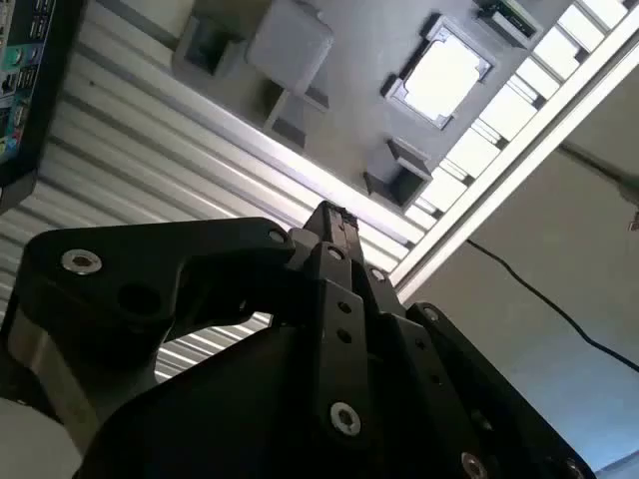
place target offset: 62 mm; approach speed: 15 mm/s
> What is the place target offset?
The place target offset is 62 mm.
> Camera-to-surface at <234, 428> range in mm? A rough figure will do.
61 millimeters
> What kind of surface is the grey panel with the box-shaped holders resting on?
The grey panel is resting on a ridged, silver metal surface.
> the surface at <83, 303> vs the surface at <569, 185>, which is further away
The surface at <569, 185>
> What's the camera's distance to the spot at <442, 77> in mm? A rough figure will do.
278 millimeters
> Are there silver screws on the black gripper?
Yes, several silver screws are visible on the black gripper.
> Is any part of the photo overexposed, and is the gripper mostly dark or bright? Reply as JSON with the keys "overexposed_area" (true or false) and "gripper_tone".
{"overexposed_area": true, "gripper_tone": "dark"}
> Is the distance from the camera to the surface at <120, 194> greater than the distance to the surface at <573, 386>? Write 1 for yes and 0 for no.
0
